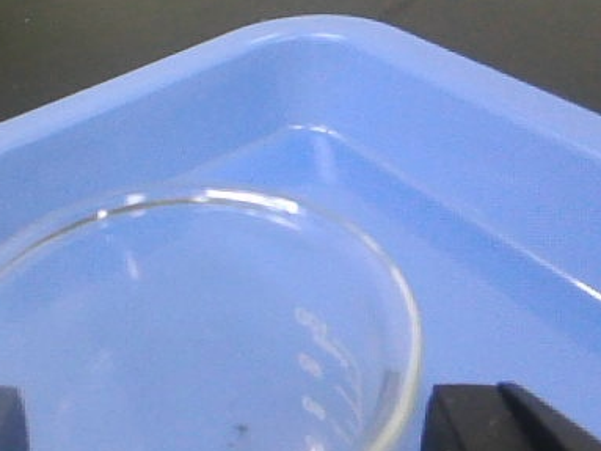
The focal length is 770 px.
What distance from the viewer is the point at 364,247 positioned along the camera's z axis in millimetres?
200

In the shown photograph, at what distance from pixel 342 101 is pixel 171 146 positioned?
5.2 centimetres

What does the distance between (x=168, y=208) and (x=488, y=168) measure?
102 mm

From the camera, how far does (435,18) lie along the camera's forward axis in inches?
12.57

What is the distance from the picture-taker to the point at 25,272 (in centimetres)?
11.4

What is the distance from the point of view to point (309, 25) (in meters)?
0.231

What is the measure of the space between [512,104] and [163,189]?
90mm

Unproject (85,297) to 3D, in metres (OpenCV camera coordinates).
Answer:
(-0.035, 0.012, 0.123)

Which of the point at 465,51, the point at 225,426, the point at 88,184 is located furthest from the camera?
the point at 465,51

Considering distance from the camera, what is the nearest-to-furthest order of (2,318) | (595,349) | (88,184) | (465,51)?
1. (2,318)
2. (595,349)
3. (88,184)
4. (465,51)

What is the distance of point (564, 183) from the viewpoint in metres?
0.185

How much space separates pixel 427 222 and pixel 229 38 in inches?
3.09

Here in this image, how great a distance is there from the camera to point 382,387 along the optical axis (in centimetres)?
15.0

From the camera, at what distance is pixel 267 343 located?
0.136 meters

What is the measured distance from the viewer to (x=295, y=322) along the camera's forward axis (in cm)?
13.4

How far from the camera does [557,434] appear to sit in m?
0.092

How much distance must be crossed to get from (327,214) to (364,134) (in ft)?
0.102

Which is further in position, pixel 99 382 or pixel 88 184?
pixel 88 184

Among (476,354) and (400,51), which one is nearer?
(476,354)

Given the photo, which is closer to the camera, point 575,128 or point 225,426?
point 225,426

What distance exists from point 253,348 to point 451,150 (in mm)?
95

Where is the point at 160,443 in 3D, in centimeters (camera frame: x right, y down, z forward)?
(-2.6, 4.0, 14.0)

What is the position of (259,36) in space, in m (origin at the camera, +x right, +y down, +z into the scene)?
(-0.012, -0.055, 0.227)
